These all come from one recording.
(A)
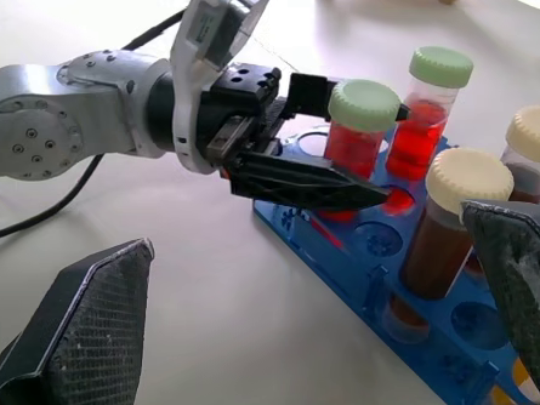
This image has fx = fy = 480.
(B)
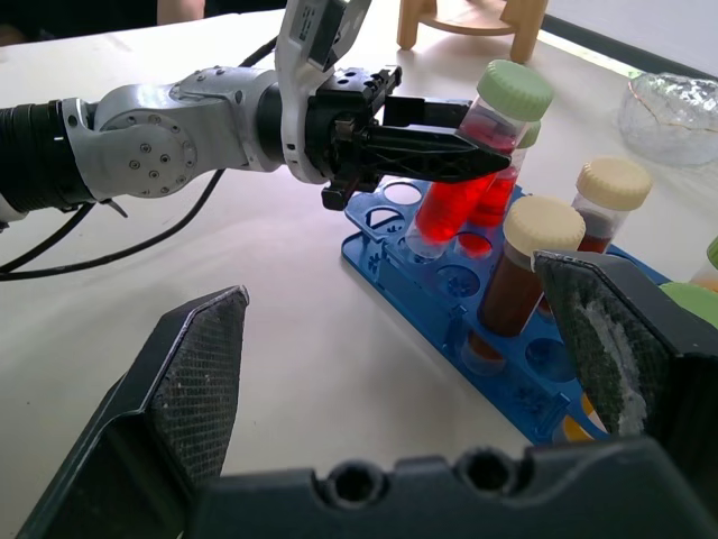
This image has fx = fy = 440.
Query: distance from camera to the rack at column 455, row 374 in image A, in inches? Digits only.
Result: 8.7
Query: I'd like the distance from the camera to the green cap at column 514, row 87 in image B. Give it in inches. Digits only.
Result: 8.0
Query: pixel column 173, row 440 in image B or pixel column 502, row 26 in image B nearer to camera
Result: pixel column 173, row 440 in image B
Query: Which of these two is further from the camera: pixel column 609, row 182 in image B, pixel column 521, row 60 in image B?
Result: pixel column 521, row 60 in image B
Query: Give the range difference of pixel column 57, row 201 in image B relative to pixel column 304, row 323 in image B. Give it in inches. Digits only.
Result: -2.1
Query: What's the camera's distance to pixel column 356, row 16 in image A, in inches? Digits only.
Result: 24.0
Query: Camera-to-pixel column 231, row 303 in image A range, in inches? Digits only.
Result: 11.0
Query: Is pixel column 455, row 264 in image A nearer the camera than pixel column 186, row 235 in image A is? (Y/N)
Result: Y
